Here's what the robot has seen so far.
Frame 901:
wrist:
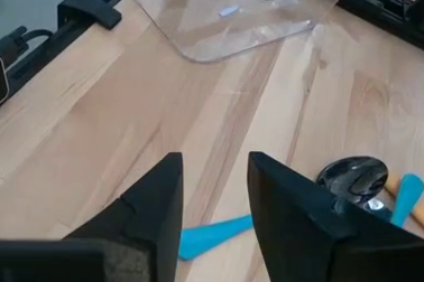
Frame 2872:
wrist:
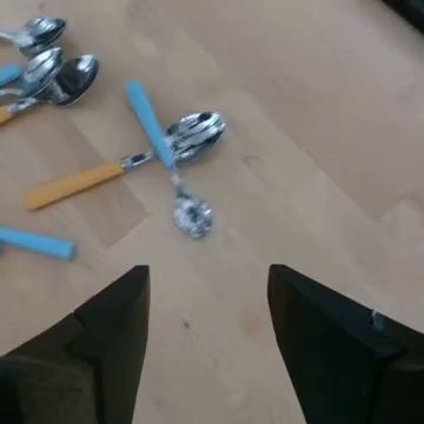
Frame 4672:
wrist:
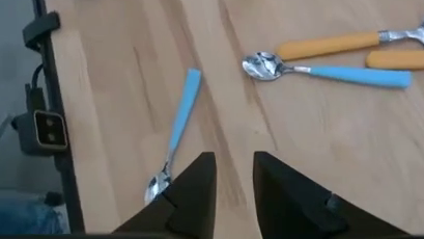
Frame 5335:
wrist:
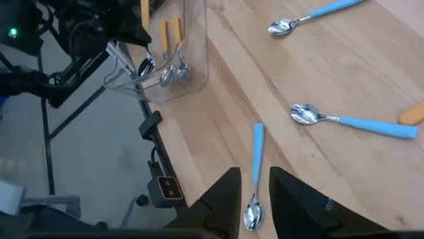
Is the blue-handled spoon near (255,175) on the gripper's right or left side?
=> For alignment with the blue-handled spoon near (255,175), the direction of travel is right.
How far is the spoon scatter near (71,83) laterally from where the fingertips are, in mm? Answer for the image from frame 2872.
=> To be in line with the spoon scatter near (71,83), the fingertips should slide 103 millimetres to the left.
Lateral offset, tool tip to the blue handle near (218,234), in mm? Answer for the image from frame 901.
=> Measured sideways from the fingers, the position of the blue handle near (218,234) is 18 millimetres to the right.
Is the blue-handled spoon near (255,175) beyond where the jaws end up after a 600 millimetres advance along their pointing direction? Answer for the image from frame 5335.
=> no
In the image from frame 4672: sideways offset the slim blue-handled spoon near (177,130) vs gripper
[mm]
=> Compared with the fingertips, the slim blue-handled spoon near (177,130) sits off to the side by 35 millimetres to the left.
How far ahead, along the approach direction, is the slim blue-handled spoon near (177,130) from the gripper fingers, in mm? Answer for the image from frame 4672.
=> Along where the gripper points, the separation between its tips and the slim blue-handled spoon near (177,130) is 236 millimetres.
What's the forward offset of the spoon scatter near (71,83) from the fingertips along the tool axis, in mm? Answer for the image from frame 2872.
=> The fingertips would draw level with the spoon scatter near (71,83) after a forward move of 270 millimetres.
